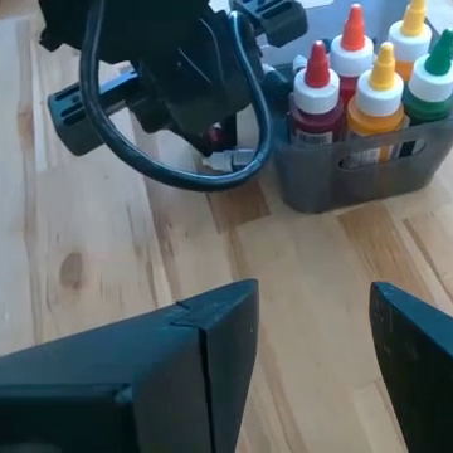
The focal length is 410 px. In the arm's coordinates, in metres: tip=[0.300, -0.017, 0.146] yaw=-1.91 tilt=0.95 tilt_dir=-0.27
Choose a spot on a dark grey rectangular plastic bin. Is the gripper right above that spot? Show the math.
Dark grey rectangular plastic bin: pixel (321, 186)
Going straight down, the gripper lands at: (325, 407)
Offset right in the image ≈ 0.005 m
Offset up in the image ≈ 0.131 m
Image right, in the arm's axes = (cos(yaw), sin(yaw)) = (cos(-1.91), sin(-1.91)) = (-0.333, -0.943)
Image up, in the arm's axes = (-sin(yaw), cos(yaw)) = (0.943, -0.333)
Move = offset right · image right + offset up · image up = 0.005 · (-0.333, -0.943) + 0.131 · (0.943, -0.333) = (0.122, -0.048) m
New position = tip + move = (0.300, -0.017) + (0.122, -0.048) = (0.422, -0.065) m
Length of the move = √(0.122² + (-0.048)²) = 0.131 m
Lined up (within 0.02 m)? 0.131 ≥ 0.02, so no
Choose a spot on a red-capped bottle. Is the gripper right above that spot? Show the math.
Red-capped bottle: pixel (316, 106)
Going straight down, the gripper lands at: (325, 407)
Offset right in the image ≈ 0.004 m
Offset up in the image ≈ 0.146 m
Image right, in the arm's axes = (cos(yaw), sin(yaw)) = (cos(-1.91), sin(-1.91)) = (-0.333, -0.943)
Image up, in the arm's axes = (-sin(yaw), cos(yaw)) = (0.943, -0.333)
Move = offset right · image right + offset up · image up = 0.004 · (-0.333, -0.943) + 0.146 · (0.943, -0.333) = (0.136, -0.052) m
New position = tip + move = (0.300, -0.017) + (0.136, -0.052) = (0.436, -0.069) m
Length of the move = √(0.136² + (-0.052)²) = 0.146 m
Lined up (within 0.02 m)? 0.146 ≥ 0.02, so no
